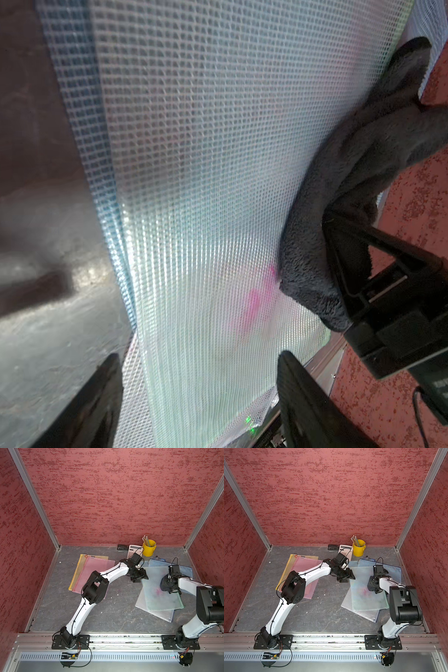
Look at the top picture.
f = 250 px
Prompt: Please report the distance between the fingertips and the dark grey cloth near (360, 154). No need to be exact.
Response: 19 cm

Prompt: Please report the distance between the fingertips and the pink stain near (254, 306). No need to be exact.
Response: 13 cm

